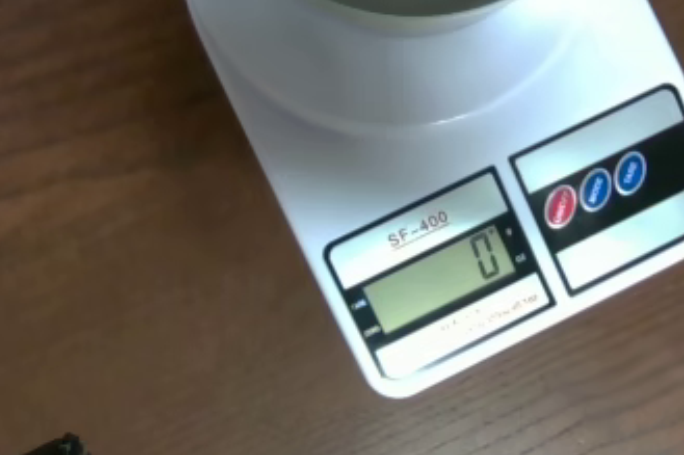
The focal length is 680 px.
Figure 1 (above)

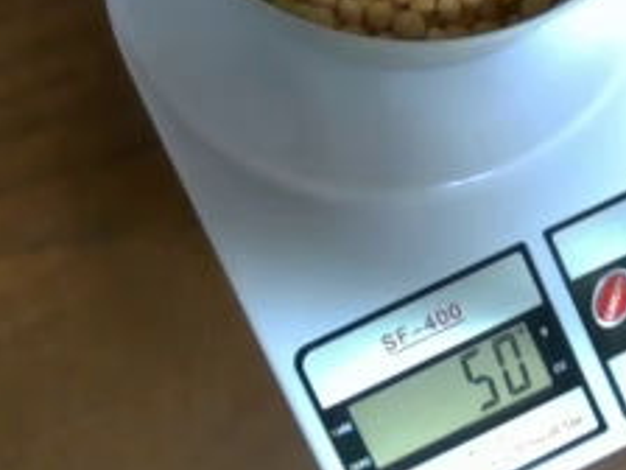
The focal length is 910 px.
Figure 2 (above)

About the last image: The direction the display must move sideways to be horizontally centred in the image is left.
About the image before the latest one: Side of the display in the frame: right.
